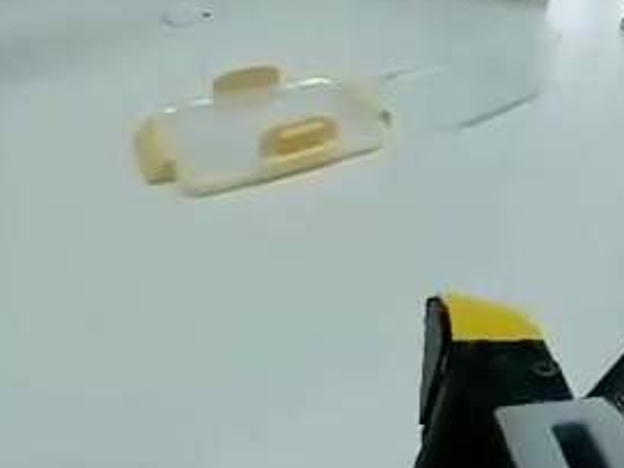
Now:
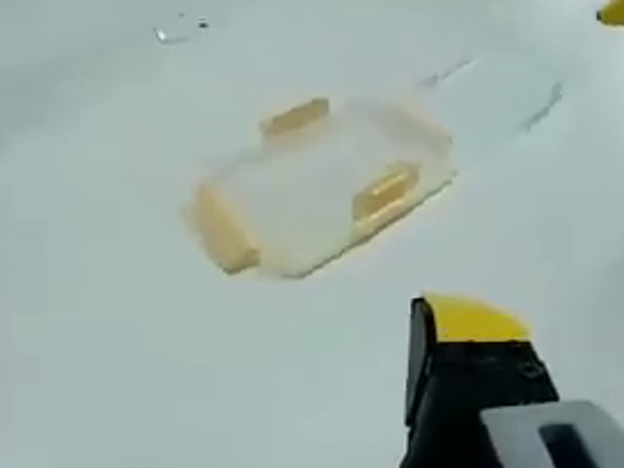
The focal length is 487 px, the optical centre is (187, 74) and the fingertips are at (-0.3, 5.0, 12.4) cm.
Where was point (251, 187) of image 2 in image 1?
[186, 124]
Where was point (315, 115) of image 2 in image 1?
[264, 81]
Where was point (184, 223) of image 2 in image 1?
[127, 147]
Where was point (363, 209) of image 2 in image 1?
[271, 149]
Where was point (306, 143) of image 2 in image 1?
[249, 100]
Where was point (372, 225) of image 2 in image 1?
[283, 167]
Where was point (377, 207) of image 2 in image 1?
[288, 150]
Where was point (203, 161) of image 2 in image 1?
[157, 104]
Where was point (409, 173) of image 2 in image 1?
[325, 124]
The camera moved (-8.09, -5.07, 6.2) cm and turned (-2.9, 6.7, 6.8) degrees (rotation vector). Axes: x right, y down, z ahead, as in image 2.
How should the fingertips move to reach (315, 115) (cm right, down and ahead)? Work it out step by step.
Same point in image 1: (264, 81)
Lens distortion: small
Without the rotation = (264, 81) rotated by (2.9, -6.7, -6.8) degrees = (205, 51)
Shift in x = 205 - 315 = -110 px
Pixels from centre = 205 - 187 = 18 px
Depth = (focal length * move right - pixels from centre * move ahead) / shift = (487 * (-8.09) - 18 * 6.2) / (-110) = (-3939.83 - 111.6) / (-110) = -4051.43 / (-110) = 36.8 cm
Right of the camera ~ 10.0 cm
Down from the camera ~ 3.2 cm
From the fingertips = (right, down, depth) - fingertips = (10.0, 3.2, 36.8) - (-0.3, 5.0, 12.4) = (10.3, -1.8, 24.4) cm
Is that point where the fingertips would close? no
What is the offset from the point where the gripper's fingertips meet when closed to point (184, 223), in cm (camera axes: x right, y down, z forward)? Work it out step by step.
Same point in image 1: (127, 147)
Lens distortion: small
Without the rotation = (127, 147) rotated by (2.9, -6.7, -6.8) degrees = (77, 133)
Shift in x = 77 - 184 = -107 px
Pixels from centre = 77 - 187 = -110 px
Depth = (focal length * move right - pixels from centre * move ahead) / shift = (487 * (-8.09) - (-110) * 6.2) / (-107) = (-3939.83 - (-682)) / (-107) = -3257.83 / (-107) = 30.4 cm
Right of the camera ~ -0.2 cm
Down from the camera ~ 9.7 cm
From the fingertips = (right, down, depth) - fingertips = (-0.2, 9.7, 30.4) - (-0.3, 5.0, 12.4) = (0.1, 4.7, 18.0) cm
Is that point where the fingertips would close? no
